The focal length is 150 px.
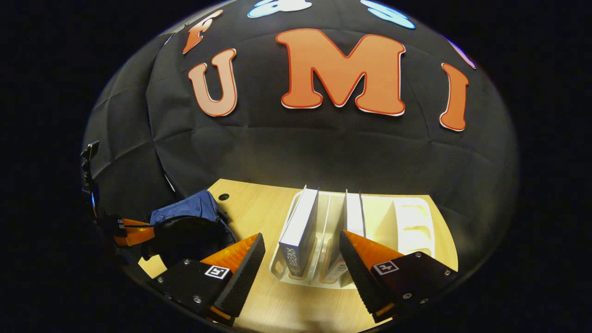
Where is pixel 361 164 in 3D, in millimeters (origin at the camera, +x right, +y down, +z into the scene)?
(230, -24, 498)

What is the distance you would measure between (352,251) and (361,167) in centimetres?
45.1

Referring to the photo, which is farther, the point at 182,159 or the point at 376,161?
the point at 182,159

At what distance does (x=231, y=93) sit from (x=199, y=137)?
321mm

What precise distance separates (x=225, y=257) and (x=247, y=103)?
49.0cm

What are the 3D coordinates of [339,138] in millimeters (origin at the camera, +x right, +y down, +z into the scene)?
(135, -112, 452)

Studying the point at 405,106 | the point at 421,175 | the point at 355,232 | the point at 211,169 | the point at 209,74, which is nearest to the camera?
the point at 355,232

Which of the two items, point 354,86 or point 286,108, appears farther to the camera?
point 286,108

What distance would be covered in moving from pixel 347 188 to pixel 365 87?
44.8cm

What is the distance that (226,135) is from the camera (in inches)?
21.87

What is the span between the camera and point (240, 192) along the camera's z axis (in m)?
0.67

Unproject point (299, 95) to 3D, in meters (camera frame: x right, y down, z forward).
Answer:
(0.006, -0.240, 0.378)

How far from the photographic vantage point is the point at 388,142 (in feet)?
1.34

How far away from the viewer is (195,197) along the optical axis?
462 mm

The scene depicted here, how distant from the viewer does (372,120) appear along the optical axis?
376 millimetres

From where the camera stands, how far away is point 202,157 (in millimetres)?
663

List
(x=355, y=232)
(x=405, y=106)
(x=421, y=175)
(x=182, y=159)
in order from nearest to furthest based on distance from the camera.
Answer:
(x=355, y=232), (x=405, y=106), (x=421, y=175), (x=182, y=159)

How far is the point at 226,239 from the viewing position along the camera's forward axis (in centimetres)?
36.8

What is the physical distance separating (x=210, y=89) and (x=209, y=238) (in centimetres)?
59.1

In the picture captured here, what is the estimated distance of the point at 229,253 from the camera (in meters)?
0.10

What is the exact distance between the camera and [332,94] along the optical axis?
351 millimetres

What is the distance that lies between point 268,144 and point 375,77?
0.44 meters

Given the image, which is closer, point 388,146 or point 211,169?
point 388,146
